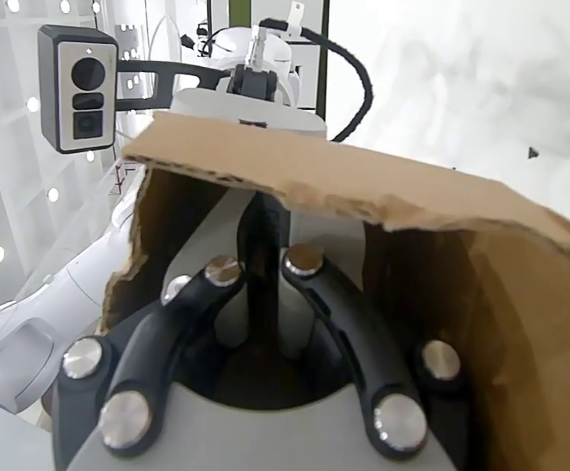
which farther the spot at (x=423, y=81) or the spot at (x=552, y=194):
the spot at (x=423, y=81)
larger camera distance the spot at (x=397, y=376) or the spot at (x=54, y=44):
the spot at (x=54, y=44)
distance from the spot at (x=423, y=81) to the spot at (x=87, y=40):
28.2 centimeters
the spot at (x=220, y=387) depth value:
9.5 centimeters
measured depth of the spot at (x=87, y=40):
16.6 centimeters
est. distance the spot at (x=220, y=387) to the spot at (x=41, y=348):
53.8 centimeters
